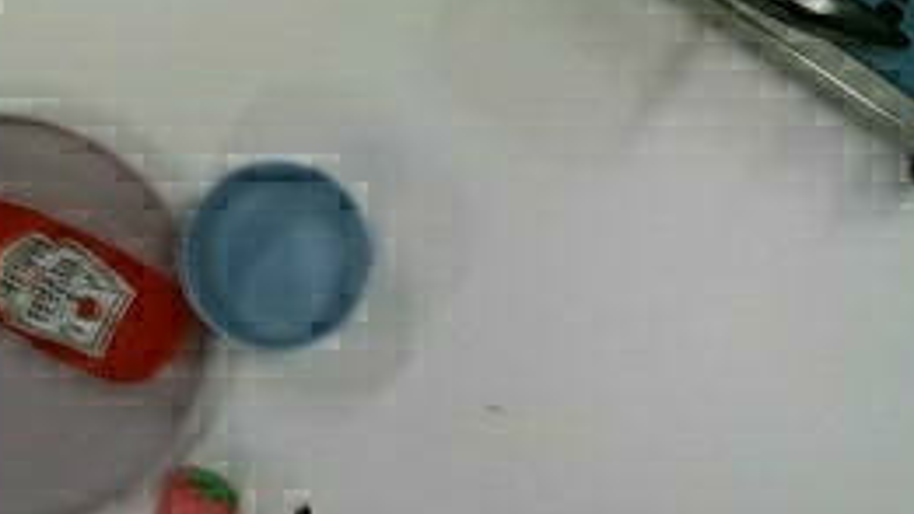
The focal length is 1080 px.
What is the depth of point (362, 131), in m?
0.639
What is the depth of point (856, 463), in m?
0.653
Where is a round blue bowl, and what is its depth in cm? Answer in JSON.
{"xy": [274, 250], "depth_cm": 61.7}
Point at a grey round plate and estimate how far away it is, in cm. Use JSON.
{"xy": [1, 442], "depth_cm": 62.2}
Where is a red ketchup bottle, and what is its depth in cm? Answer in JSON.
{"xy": [71, 295], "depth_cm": 57.7}
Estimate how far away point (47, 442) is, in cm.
62.3
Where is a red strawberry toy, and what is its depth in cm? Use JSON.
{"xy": [197, 508], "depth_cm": 60.2}
